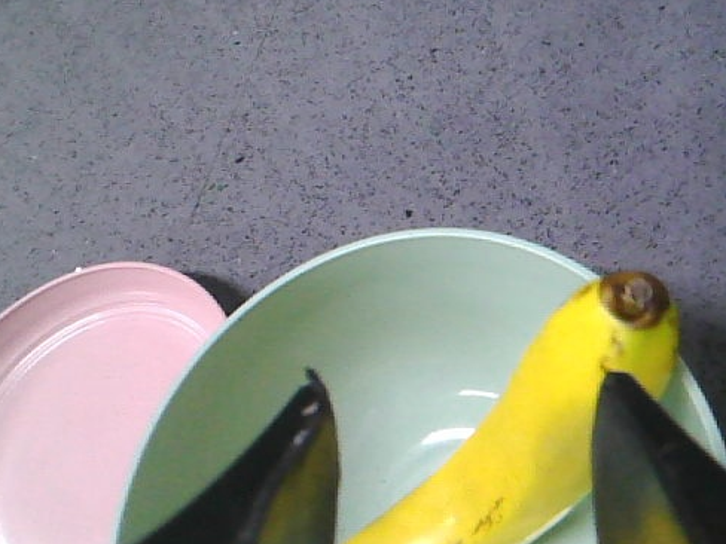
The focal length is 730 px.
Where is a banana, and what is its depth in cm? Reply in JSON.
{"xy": [521, 471], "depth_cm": 23.9}
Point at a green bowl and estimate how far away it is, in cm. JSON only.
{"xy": [415, 323], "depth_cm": 29.3}
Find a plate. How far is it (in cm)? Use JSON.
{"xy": [78, 367], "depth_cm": 40.4}
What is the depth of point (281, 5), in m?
0.537
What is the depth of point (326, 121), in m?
0.460
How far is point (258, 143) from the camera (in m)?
0.469
